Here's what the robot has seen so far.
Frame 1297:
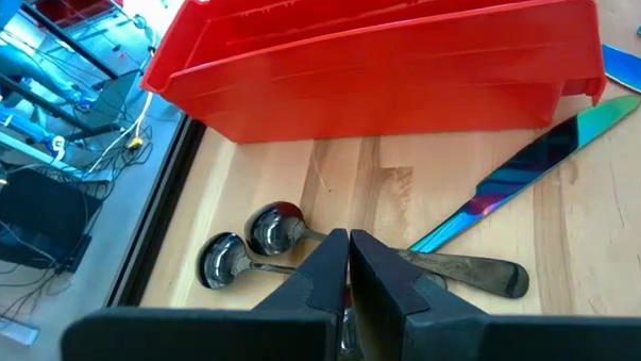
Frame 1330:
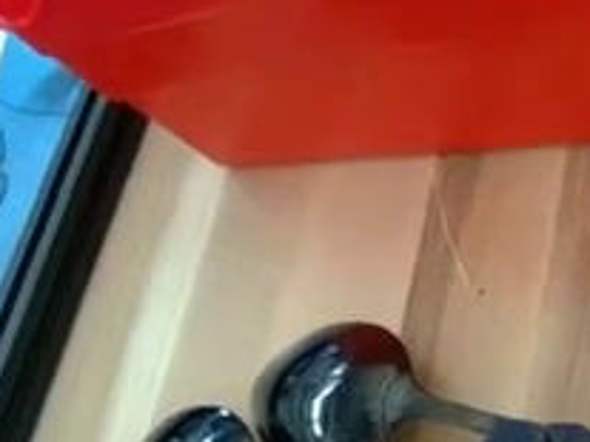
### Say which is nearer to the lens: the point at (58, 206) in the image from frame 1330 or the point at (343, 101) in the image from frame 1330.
The point at (343, 101) in the image from frame 1330.

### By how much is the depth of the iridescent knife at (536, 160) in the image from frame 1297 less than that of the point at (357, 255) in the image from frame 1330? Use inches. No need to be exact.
3 in.

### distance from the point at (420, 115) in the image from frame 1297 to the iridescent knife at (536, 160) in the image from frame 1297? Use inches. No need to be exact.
3 in.

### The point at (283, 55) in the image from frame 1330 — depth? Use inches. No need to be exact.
11 in.

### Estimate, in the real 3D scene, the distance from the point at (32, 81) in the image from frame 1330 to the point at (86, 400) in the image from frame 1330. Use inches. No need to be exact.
99 in.

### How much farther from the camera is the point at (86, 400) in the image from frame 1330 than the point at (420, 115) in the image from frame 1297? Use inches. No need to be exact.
4 in.

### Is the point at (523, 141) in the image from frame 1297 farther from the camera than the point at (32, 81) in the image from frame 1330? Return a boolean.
False

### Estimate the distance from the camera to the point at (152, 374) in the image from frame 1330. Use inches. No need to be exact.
13 in.

